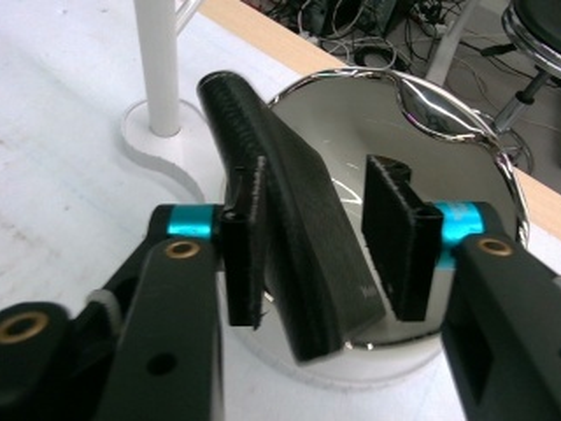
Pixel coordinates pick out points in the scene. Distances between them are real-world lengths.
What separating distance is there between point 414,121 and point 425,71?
1.556 metres

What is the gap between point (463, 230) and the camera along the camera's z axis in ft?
0.276

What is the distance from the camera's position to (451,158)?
0.176 meters

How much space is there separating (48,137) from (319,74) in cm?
18.8

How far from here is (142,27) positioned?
19.8cm

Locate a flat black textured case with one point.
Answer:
[300,202]

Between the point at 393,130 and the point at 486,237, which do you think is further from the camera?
the point at 393,130

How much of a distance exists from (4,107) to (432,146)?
0.275m

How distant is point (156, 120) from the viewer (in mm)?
248

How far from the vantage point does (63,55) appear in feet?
0.972

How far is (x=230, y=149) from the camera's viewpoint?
11.4cm

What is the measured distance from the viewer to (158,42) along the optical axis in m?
0.204

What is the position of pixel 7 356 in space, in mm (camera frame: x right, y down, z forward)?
(-37, 20, 52)

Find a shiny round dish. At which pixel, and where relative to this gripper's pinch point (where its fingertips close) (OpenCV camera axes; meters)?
(475, 132), offset (0.073, -0.040, 0.049)

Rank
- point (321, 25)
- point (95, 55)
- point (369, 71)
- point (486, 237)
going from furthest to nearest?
point (321, 25), point (95, 55), point (369, 71), point (486, 237)

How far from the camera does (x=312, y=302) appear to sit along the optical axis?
0.350ft

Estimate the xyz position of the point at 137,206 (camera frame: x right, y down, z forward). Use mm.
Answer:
(-90, -3, 240)

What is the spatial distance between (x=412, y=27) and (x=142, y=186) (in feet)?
5.919

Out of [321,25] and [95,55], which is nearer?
[95,55]
